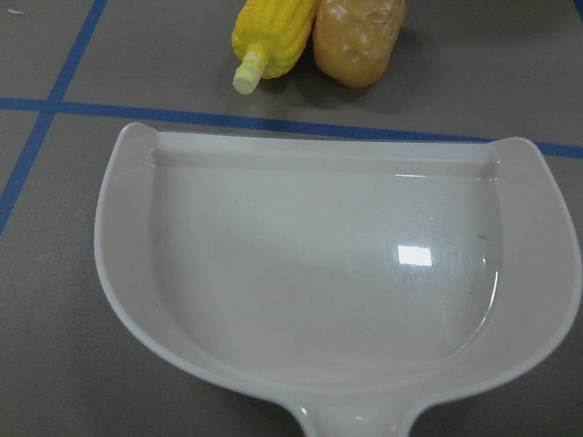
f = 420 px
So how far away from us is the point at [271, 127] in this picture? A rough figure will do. 282 millimetres
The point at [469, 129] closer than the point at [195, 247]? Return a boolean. false
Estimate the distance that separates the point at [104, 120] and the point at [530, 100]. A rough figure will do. 295 millimetres
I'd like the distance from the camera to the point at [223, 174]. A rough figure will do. 261 millimetres
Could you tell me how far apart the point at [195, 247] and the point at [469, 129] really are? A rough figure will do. 196 millimetres
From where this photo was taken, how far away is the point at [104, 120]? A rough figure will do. 281 millimetres
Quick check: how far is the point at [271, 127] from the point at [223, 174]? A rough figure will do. 48 millimetres
